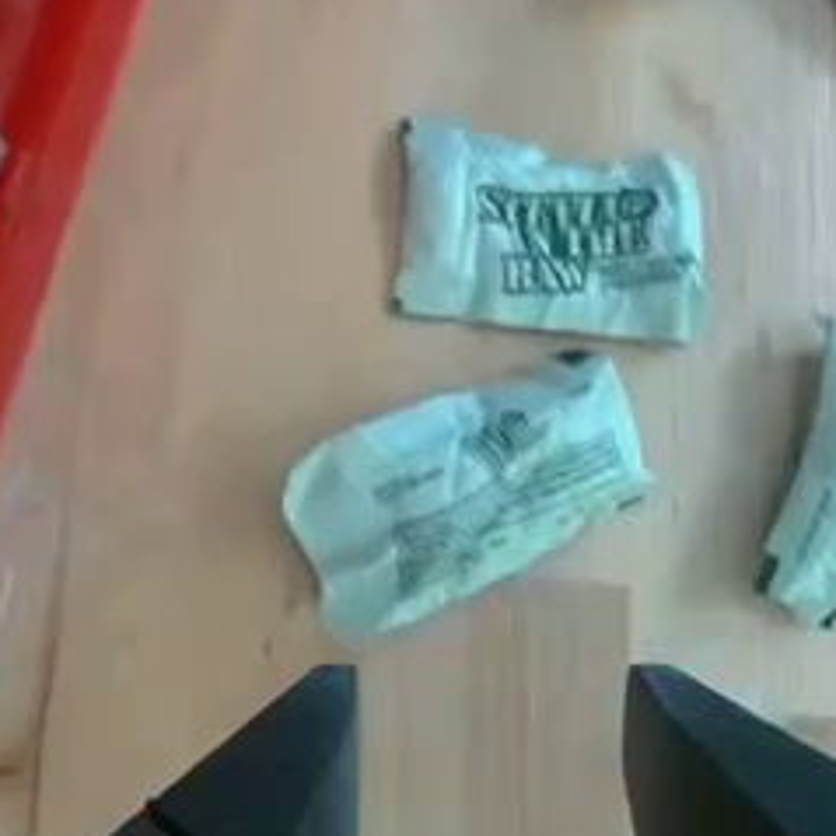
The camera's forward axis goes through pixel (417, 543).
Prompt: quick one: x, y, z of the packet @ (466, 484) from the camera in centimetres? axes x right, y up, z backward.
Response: (0.8, 0.7, -16.5)

